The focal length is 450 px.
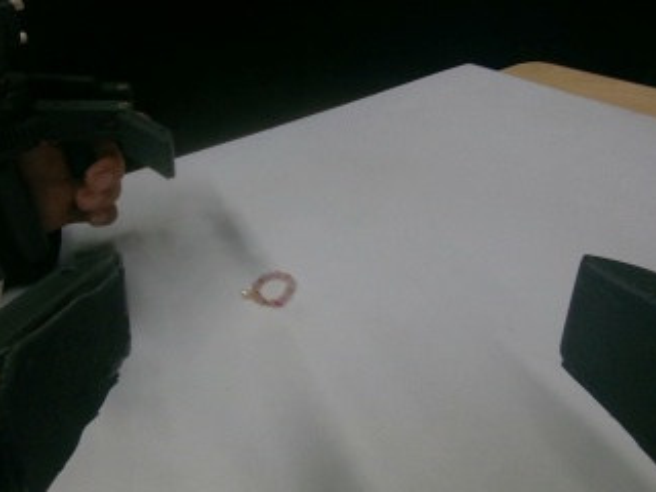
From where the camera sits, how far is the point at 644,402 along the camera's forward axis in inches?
2.95

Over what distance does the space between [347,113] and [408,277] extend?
251 millimetres

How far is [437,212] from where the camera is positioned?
307mm

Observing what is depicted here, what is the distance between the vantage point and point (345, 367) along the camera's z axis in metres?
0.216

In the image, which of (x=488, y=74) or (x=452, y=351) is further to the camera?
(x=488, y=74)

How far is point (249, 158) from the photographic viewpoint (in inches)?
15.88

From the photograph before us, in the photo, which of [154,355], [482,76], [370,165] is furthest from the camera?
[482,76]

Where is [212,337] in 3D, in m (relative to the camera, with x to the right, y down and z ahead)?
(-0.064, 0.050, 0.241)

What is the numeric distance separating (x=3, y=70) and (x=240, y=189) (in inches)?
7.03

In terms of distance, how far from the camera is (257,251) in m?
0.296

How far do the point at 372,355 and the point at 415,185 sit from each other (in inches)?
6.25

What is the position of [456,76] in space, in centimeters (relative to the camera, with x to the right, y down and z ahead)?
(14.0, -18.6, 49.9)

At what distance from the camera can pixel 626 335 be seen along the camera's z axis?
0.078m

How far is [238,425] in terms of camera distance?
0.648ft

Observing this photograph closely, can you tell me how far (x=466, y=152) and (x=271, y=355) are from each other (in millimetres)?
236

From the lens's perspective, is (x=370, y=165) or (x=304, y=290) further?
(x=370, y=165)

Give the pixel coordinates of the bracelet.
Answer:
[271,288]

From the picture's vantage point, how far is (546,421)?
184 millimetres
